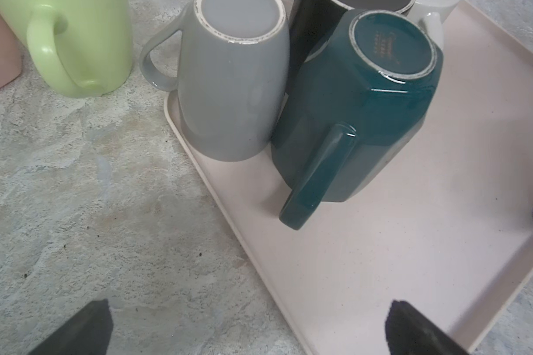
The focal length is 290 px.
With this view, which vertical direction should the gripper go to line up with the dark green mug?
A. up B. down
A.
To line up with the dark green mug, does the gripper go right or left?
A. left B. right
B.
